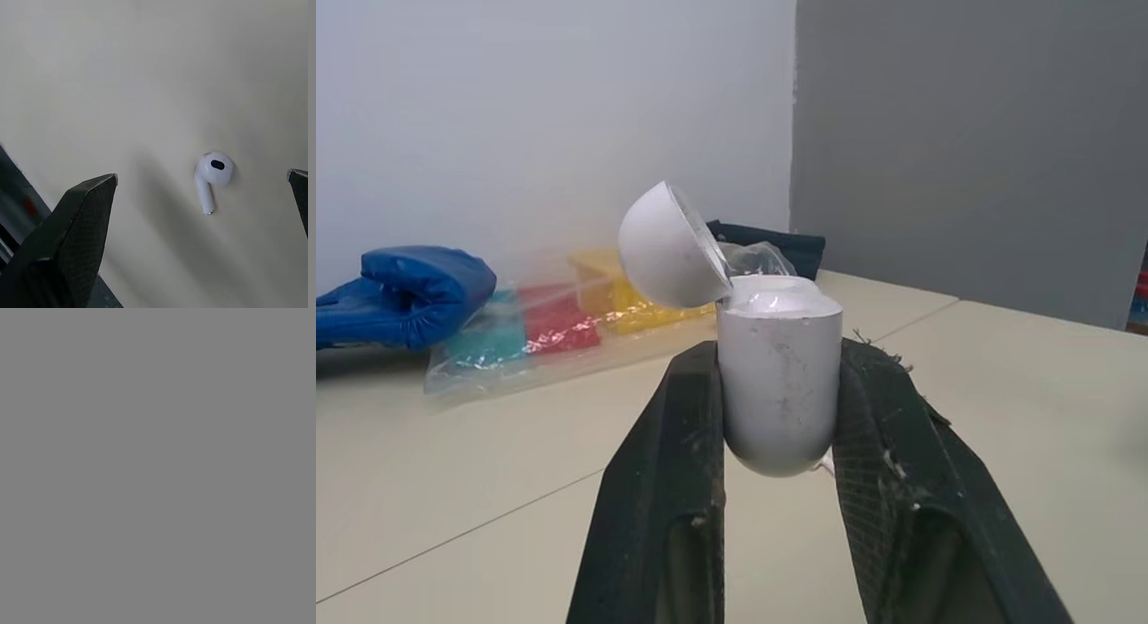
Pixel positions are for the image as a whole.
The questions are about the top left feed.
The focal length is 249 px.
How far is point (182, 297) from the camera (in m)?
0.143
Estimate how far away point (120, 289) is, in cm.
14.8
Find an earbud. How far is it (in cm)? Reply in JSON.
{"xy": [211, 174], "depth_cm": 12.2}
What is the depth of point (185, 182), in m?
0.126
